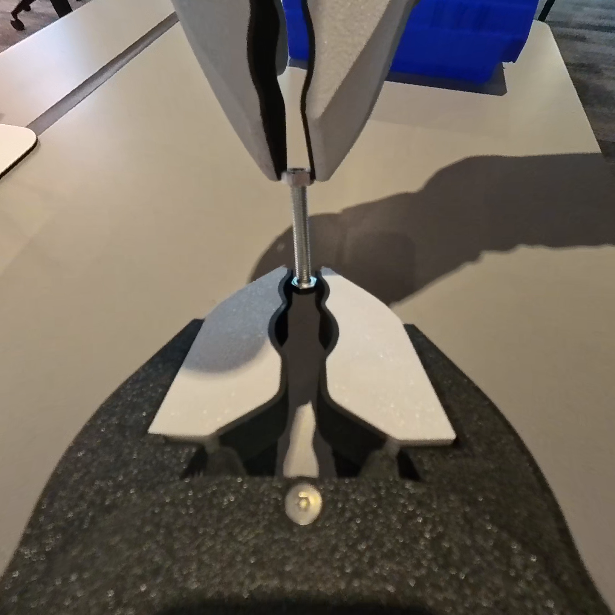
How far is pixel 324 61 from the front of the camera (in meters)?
0.075

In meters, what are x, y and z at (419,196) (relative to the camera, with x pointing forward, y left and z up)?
(0.277, -0.104, 0.103)

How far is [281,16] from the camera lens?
105 mm

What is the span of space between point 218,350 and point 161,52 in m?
0.524

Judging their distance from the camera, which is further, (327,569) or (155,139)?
(155,139)

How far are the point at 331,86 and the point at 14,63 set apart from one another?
57.1 cm

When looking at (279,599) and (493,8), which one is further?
(493,8)

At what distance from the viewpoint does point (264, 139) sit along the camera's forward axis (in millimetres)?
90

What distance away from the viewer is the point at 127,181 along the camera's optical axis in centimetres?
28.0

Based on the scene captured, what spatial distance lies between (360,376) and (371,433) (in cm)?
1.5

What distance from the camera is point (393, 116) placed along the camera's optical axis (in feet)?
1.121

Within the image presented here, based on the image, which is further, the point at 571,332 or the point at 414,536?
the point at 571,332

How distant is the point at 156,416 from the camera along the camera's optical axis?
0.220 feet

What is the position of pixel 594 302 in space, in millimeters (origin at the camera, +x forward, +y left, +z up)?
(224, -211, 4)

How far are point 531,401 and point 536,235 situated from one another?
148 millimetres

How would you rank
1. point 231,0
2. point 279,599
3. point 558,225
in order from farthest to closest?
1. point 558,225
2. point 231,0
3. point 279,599

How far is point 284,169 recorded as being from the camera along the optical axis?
0.100m

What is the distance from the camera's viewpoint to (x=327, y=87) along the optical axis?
0.253 ft

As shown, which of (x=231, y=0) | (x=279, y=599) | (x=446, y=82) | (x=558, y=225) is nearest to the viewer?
(x=279, y=599)

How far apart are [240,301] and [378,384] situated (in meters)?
0.053

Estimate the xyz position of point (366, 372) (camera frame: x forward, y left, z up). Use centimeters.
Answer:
(7.9, -1.5, -1.7)

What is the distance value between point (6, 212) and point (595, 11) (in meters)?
4.264

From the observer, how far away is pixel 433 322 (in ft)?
0.703
